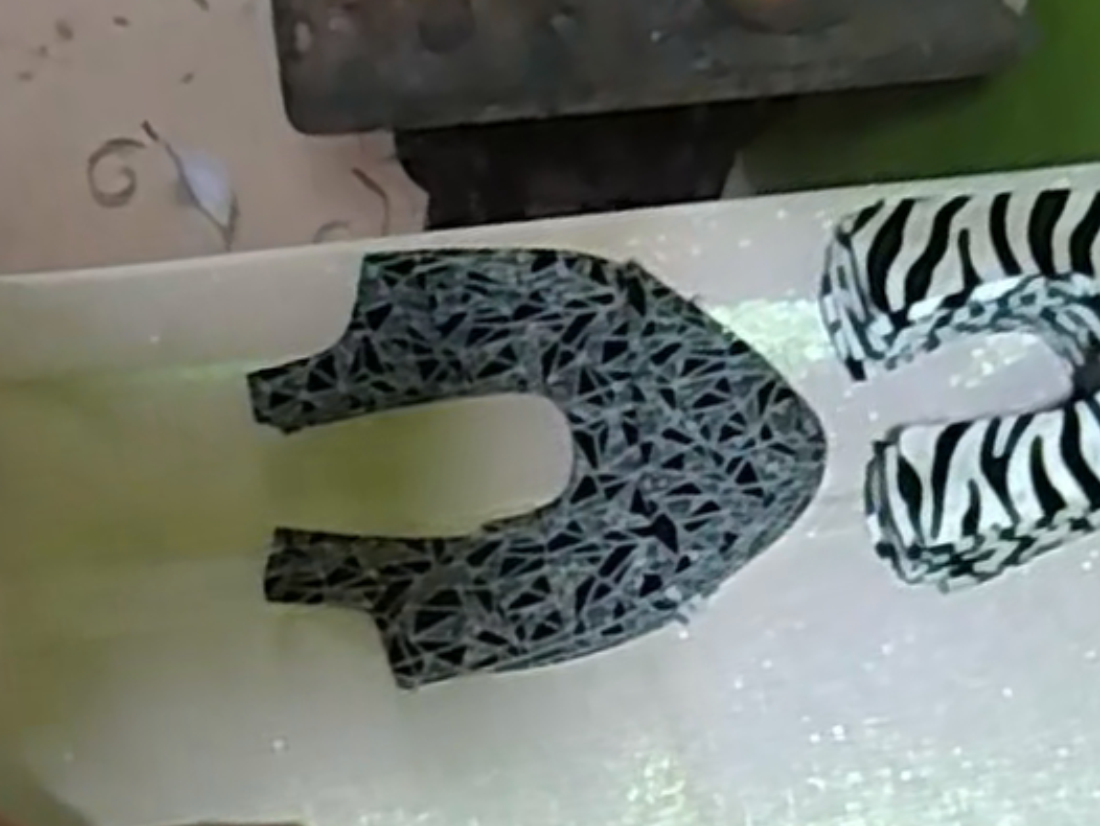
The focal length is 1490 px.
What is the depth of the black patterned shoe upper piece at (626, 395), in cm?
66.7
